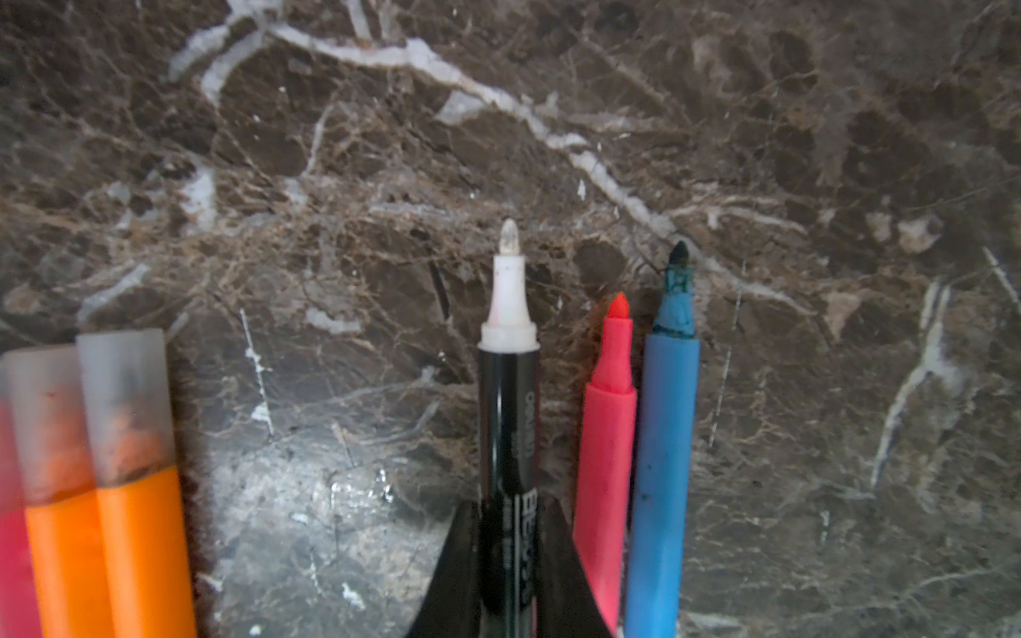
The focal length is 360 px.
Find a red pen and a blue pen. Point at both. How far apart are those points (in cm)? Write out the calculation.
Red pen: pixel (605, 441), depth ~ 10.1 cm
Blue pen: pixel (663, 469), depth ~ 10.4 cm
Gap in the image plane ~ 2.0 cm
Depth gap = 10.4 - 10.1 = 0.3 cm
Straight-line distance = sqrt(gap in the image plane**2 + depth gap**2) = sqrt(2.0**2 + 0.3**2) = 2.0 cm
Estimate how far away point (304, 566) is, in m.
0.109
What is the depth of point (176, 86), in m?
0.095
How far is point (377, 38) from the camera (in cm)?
9.9
